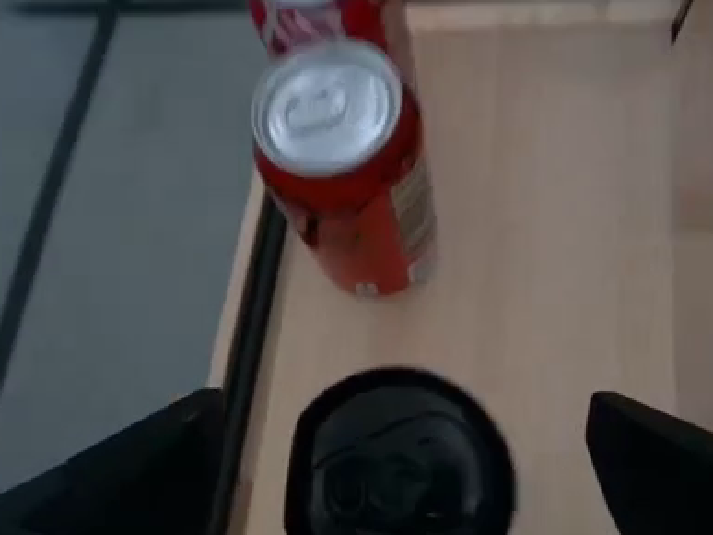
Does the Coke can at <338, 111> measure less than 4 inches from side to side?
Yes

